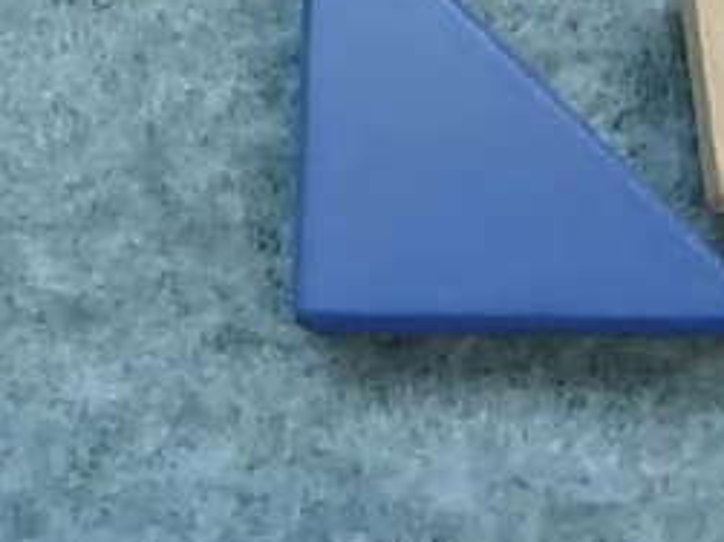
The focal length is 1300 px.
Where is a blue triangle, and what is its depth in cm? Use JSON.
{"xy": [462, 206], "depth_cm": 12.8}
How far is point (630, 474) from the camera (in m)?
0.133
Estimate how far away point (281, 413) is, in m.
0.135
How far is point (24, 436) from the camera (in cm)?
13.6
